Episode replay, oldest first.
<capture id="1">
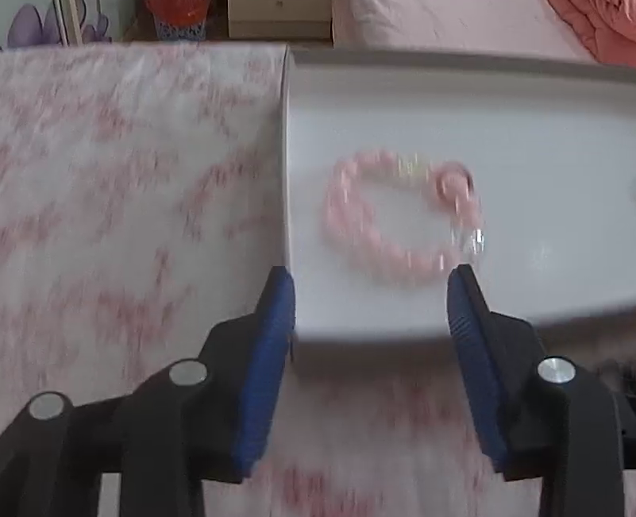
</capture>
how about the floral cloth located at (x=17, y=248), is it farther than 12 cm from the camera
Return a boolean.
True

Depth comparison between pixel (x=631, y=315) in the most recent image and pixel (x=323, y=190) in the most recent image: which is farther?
Pixel (x=323, y=190) in the most recent image

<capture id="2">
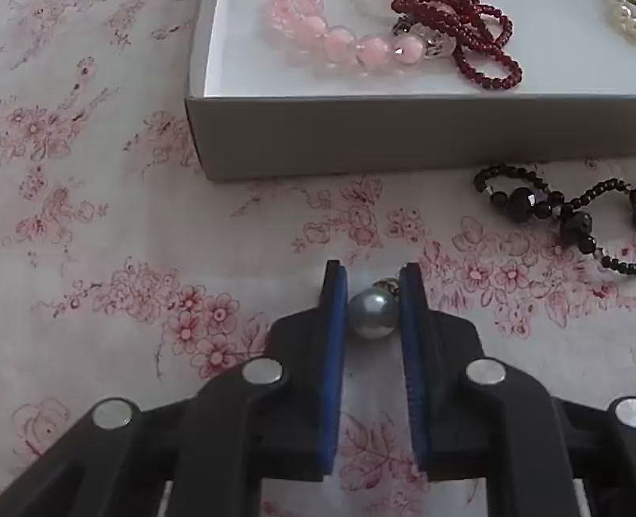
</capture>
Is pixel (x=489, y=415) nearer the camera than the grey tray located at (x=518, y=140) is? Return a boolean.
True

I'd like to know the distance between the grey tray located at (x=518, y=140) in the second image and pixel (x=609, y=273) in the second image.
5.2 cm

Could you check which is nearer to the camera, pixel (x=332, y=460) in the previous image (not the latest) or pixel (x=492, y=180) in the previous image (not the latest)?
Pixel (x=332, y=460) in the previous image (not the latest)

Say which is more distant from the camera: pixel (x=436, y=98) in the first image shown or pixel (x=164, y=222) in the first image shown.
Pixel (x=436, y=98) in the first image shown

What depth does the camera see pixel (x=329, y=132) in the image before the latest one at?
28.7 cm

